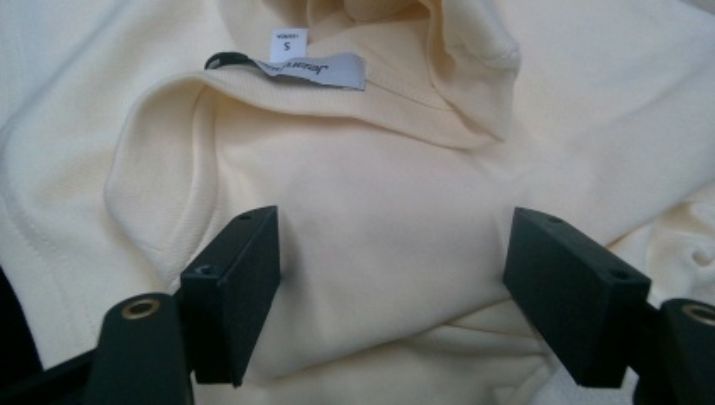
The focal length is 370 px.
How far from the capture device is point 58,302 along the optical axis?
0.291 ft

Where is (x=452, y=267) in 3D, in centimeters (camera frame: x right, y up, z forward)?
(2.3, -1.6, 8.9)

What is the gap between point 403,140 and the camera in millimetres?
103

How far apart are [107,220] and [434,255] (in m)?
0.086

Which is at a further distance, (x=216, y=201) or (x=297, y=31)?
(x=297, y=31)

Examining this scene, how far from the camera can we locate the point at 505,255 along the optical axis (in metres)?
0.091

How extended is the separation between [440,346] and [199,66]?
13.2 centimetres

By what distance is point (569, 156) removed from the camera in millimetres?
101

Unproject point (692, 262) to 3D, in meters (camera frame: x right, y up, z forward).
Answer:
(0.086, -0.015, 0.093)

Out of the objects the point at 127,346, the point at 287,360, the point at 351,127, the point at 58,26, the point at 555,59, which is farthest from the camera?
the point at 58,26

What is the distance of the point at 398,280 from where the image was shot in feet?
0.285

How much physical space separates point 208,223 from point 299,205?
0.023 meters

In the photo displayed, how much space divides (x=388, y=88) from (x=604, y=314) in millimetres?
76

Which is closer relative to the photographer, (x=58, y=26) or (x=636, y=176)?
(x=636, y=176)

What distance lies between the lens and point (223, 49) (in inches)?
5.85

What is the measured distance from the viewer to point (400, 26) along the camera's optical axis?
0.122 m

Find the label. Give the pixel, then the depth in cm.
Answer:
(316,70), 10.4 cm

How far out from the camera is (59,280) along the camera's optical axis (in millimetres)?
91
